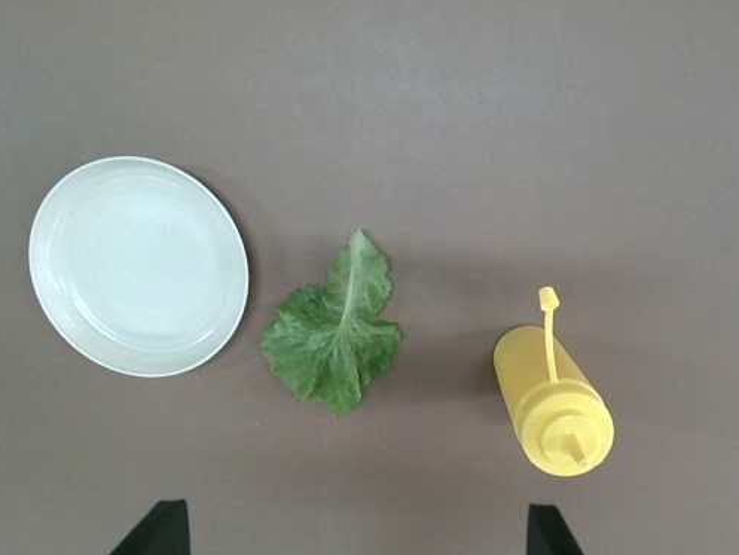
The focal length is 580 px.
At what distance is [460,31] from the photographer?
481mm

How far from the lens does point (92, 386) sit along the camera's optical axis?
576mm

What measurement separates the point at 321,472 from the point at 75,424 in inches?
9.98

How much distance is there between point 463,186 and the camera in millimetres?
505

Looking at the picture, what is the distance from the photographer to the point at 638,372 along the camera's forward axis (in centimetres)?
52.1

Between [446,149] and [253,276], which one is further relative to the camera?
[253,276]

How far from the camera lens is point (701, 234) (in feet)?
1.613

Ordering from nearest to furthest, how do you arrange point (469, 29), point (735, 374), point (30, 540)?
point (469, 29)
point (735, 374)
point (30, 540)

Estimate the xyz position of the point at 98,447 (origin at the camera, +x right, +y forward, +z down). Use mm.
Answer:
(-275, 589, 173)

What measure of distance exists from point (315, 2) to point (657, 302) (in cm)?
39.5

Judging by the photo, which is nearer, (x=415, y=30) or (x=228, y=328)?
(x=415, y=30)

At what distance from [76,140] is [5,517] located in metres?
0.405

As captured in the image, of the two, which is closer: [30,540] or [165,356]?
[165,356]

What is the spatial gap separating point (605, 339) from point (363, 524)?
30.5cm

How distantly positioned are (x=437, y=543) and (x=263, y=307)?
0.985 ft

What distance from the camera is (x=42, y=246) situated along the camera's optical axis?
531mm

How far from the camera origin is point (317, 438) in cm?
56.5

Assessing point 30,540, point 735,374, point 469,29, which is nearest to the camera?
point 469,29

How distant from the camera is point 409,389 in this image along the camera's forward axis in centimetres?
54.7

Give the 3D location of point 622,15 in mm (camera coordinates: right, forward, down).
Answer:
(206, 466, -213)

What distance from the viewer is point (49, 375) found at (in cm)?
57.8

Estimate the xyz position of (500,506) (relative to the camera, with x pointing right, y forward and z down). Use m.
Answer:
(0.132, 0.561, 0.231)

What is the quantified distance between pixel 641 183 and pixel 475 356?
21.2 cm
